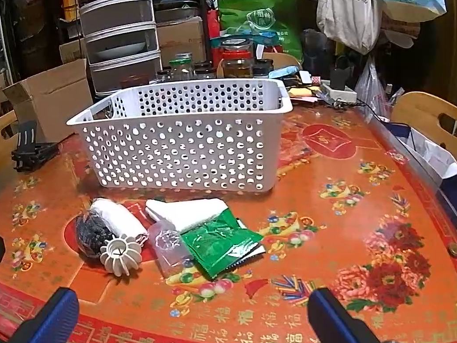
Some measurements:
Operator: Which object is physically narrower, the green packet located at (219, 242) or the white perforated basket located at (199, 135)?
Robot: the green packet
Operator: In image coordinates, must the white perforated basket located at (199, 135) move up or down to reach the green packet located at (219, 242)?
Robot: down
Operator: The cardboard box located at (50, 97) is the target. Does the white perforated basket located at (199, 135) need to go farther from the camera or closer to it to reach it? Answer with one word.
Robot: farther
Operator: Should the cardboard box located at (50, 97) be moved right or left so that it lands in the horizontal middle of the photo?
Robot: right
